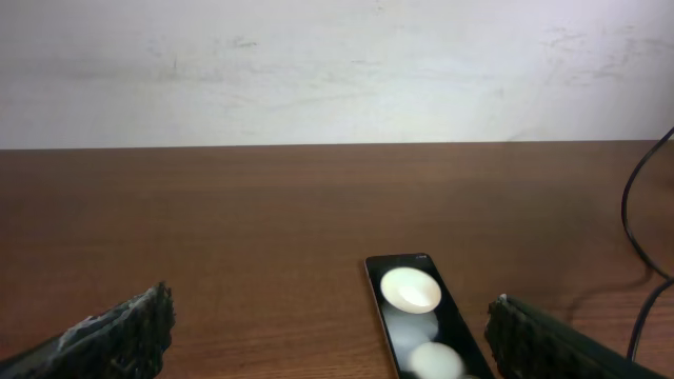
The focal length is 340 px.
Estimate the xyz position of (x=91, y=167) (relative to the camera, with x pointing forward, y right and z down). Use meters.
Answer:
(0.514, -0.374, -0.034)

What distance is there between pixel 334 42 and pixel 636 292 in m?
0.50

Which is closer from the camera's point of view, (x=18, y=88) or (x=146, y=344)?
(x=146, y=344)

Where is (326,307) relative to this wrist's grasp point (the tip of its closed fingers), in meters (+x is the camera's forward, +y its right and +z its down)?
(0.212, -0.008, 0.072)

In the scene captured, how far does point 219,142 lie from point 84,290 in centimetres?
33.6

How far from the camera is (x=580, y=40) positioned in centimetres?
59.4

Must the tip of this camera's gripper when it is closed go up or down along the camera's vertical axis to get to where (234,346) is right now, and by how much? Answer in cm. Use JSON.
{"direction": "down", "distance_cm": 9.0}

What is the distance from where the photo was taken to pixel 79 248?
36.0 cm

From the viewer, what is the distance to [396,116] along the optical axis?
0.62m

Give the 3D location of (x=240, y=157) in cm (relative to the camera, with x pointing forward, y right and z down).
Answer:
(56.3, -15.9, -5.4)

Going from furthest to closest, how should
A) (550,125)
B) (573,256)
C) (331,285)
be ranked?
(550,125) → (573,256) → (331,285)

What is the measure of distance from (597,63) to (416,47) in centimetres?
35.1

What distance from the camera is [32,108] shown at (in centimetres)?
53.0

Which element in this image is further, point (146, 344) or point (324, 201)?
point (324, 201)

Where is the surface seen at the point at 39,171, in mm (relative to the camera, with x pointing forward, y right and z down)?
(498, -439, -28)

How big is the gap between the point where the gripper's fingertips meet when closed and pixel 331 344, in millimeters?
201

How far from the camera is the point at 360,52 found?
555 millimetres

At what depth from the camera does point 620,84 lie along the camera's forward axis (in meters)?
0.65

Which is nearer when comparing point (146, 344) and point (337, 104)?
point (146, 344)

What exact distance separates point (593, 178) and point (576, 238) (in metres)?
0.20

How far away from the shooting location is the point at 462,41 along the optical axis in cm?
56.9

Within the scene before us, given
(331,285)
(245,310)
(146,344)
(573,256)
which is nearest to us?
(146,344)

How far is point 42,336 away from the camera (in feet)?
0.89

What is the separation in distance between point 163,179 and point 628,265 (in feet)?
1.94

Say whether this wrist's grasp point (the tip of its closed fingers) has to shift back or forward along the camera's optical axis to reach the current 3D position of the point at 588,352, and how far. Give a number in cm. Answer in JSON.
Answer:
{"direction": "back", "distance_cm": 3.1}

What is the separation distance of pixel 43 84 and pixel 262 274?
479mm

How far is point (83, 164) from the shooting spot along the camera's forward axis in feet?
1.71
